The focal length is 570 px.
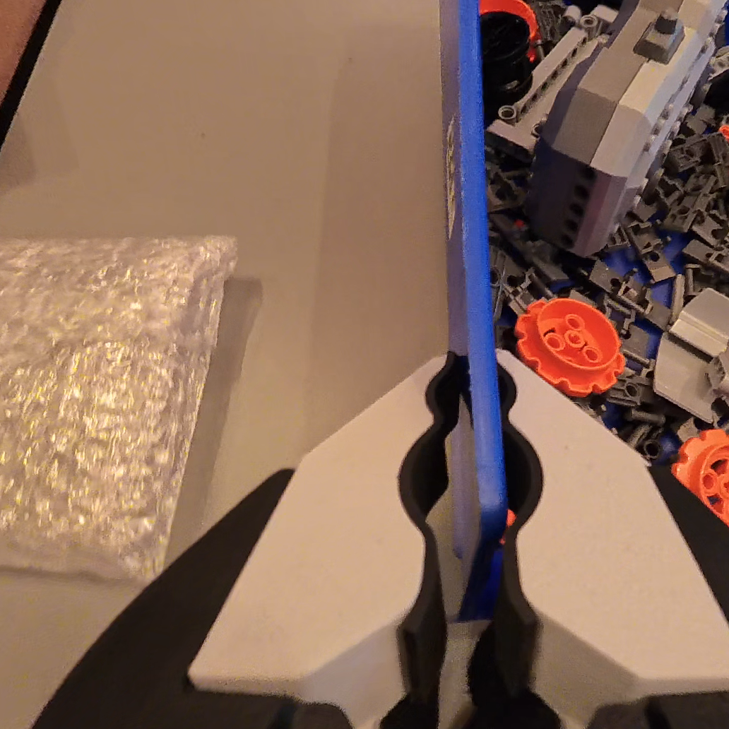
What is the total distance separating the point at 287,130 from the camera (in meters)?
0.300

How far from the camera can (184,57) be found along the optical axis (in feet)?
1.073

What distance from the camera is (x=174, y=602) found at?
7.6 cm

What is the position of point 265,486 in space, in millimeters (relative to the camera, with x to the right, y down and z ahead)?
(-15, 20, 94)

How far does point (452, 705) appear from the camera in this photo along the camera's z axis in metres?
0.184

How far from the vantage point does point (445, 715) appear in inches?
7.20

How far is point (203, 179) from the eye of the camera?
0.293 meters

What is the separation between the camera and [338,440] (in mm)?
103

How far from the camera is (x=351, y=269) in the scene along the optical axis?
0.263m

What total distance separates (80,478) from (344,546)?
6.39 inches

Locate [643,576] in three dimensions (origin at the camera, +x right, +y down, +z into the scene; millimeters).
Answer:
(36, 28, 67)

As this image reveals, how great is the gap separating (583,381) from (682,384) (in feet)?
0.156

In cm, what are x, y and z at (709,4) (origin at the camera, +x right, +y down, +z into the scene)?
(11.4, -11.8, 18.0)

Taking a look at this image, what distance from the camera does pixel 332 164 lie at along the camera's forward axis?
28.8cm
